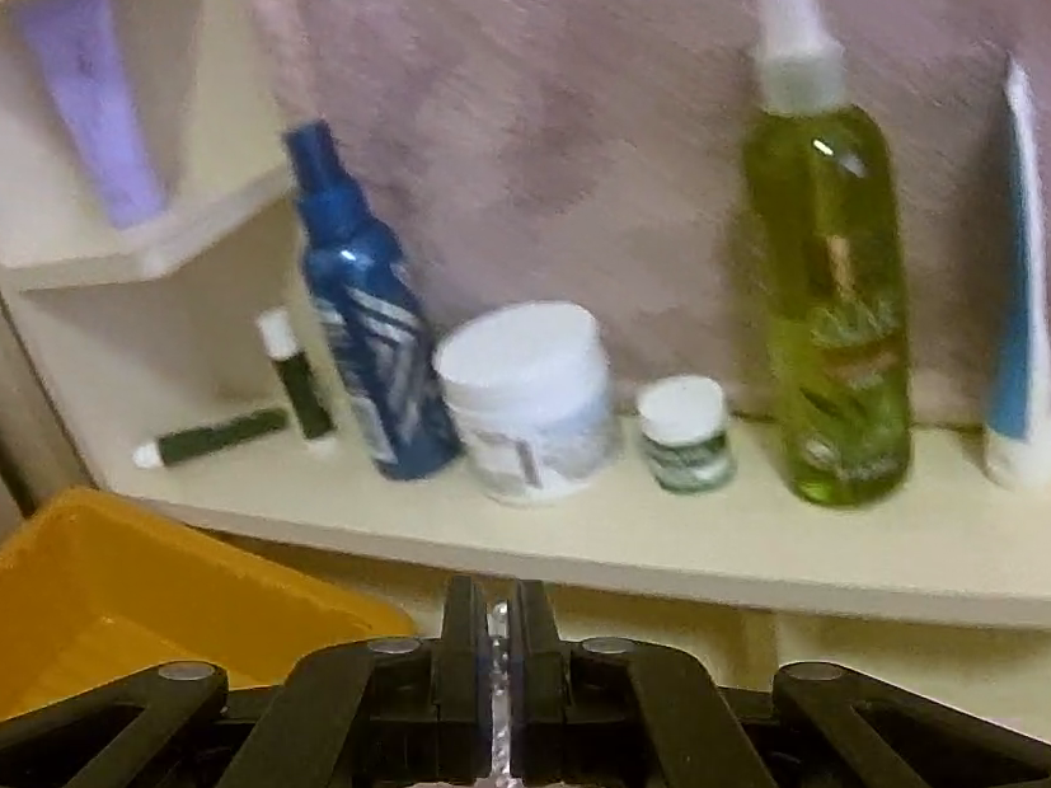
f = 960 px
Q1. Relative position in the image: is the green bottle located at (815, 158) right or left of the blue spray bottle located at (356, 278)?
(A) left
(B) right
A1. B

Q2. Would a finger opening of 6 cm be too small for the small green-labelled jar?
(A) Yes
(B) No
A2. B

Q3. The small green-labelled jar is the target. Which way does the blue spray bottle located at (356, 278) have to move in the image to reach it, right or left?
(A) right
(B) left
A3. A

Q4. Is the blue spray bottle located at (356, 278) narrow enough to fit between gripper fingers that open to 7 cm?
(A) No
(B) Yes
A4. B

Q5. Considering only the image's vertical axis, to reach the small green-labelled jar, which way does the blue spray bottle located at (356, 278) need to move?
(A) down
(B) up
A5. A

Q6. To reach the green bottle located at (815, 158) in this image, which way should the small green-labelled jar go vertically?
(A) down
(B) up
A6. B

